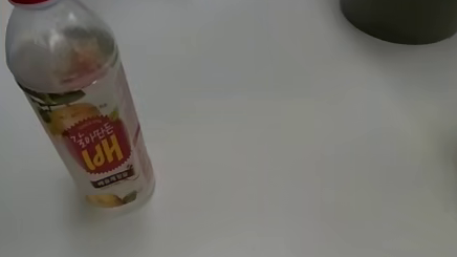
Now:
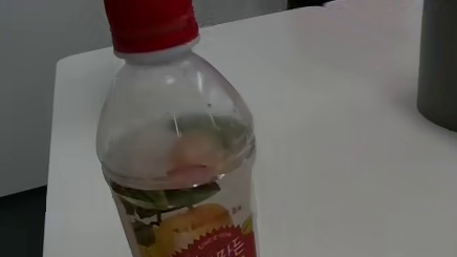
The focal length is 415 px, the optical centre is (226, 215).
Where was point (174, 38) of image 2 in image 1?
out of view
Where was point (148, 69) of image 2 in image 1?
[30, 13]
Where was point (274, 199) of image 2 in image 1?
[187, 78]
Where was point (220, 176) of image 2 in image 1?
[84, 86]
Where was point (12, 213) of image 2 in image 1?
out of view
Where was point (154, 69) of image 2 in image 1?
[34, 13]
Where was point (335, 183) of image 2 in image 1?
[242, 68]
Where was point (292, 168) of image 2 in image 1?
[212, 49]
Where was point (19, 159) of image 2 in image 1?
out of view
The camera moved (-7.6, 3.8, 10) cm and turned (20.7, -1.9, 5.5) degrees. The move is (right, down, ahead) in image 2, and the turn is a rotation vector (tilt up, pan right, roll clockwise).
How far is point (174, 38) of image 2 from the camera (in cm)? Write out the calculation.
Match in image 1: out of view, so can't triangulate
Depth by eye ≈ 13.9 cm
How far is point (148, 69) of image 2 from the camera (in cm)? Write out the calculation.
Match in image 1: (30, 13)
Lens distortion: small
Corrected for the turn = (30, 13) rotated by (-20.7, 1.9, -5.5) degrees = (54, 195)
Disparity in y = 195 - 69 = 126 px
Pixels from centre = 195 - 215 = -20 px
Depth = (focal length · move down - pixels from centre · move ahead) / disparity = (415 · 3.8 - (-20) · 10) / 126 = (1577 - (-200)) / 126 = 1777 / 126 = 14.1 cm
